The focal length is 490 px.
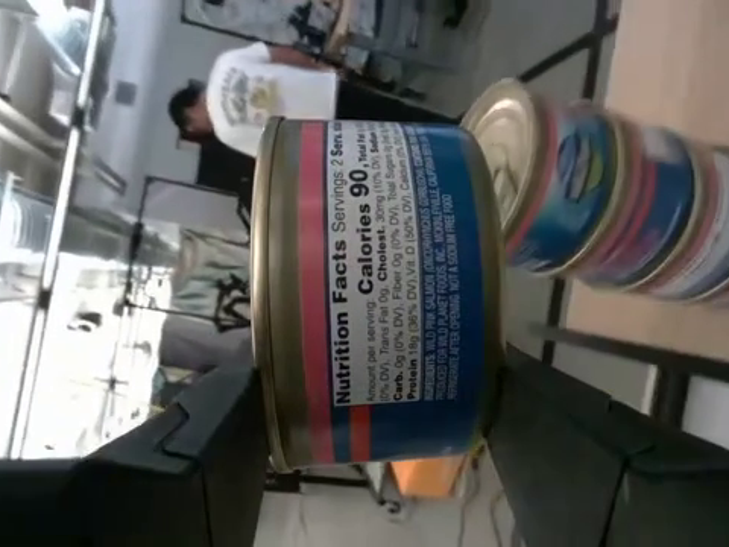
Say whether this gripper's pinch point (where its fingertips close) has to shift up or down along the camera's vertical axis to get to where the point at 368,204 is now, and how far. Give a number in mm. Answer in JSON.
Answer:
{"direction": "up", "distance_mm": 33}

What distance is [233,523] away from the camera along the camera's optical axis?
0.07m

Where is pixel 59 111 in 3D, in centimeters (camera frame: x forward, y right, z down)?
(350.3, -227.9, -121.2)

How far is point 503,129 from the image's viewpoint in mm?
223

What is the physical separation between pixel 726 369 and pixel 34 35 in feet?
14.05

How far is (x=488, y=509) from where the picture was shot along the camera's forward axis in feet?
7.20

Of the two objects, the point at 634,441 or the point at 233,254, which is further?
the point at 233,254

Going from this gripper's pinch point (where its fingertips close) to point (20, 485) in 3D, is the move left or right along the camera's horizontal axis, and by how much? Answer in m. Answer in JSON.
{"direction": "left", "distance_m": 0.027}

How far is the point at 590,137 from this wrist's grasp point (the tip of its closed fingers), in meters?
0.16

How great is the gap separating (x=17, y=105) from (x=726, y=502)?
4198 millimetres

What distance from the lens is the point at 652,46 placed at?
1.259 feet

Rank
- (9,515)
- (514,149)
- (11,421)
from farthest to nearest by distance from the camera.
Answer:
(11,421) > (514,149) > (9,515)

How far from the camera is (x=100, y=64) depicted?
3.45m

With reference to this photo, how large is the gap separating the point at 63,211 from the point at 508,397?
3985 mm

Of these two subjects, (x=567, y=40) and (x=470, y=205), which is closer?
(x=470, y=205)

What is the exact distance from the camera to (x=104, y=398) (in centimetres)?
343.5

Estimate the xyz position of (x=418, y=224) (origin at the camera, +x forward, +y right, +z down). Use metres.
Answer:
(0.090, 0.010, -0.009)

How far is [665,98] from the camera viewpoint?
14.23 inches

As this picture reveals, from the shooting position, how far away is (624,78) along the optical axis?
1.329ft

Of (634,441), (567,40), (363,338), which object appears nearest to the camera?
(634,441)

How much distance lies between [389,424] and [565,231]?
152 mm

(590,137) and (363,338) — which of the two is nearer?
(363,338)

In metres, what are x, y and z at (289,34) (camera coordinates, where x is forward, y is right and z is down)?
(3.621, -0.563, -1.776)

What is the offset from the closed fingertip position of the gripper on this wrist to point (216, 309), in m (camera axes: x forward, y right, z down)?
(3.450, -1.099, 0.244)

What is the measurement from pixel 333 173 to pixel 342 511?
4.24 metres

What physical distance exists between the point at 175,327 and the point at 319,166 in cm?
371.1

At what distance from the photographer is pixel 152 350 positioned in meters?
3.49
